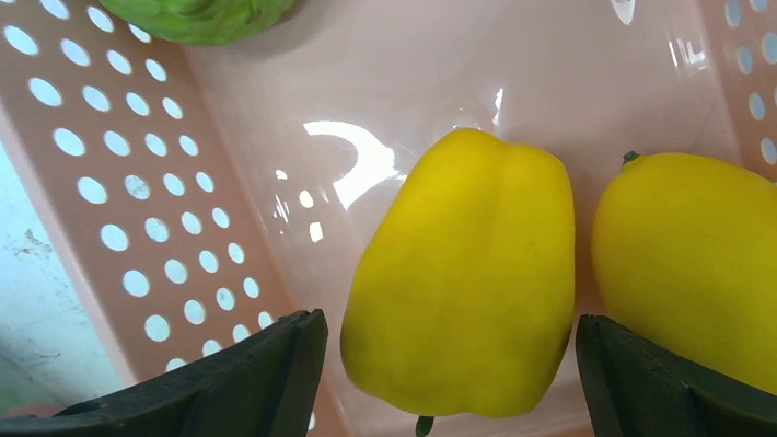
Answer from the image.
If one sentence says the lemon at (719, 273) is not left of centre and another says the lemon is not right of centre, which sentence is wrong, the second or the first?
the second

To wedge a folded napkin into the gap between the lemon and the yellow pepper at (461, 303), which side of the lemon should it go against, from the camera's view: right or left?
left

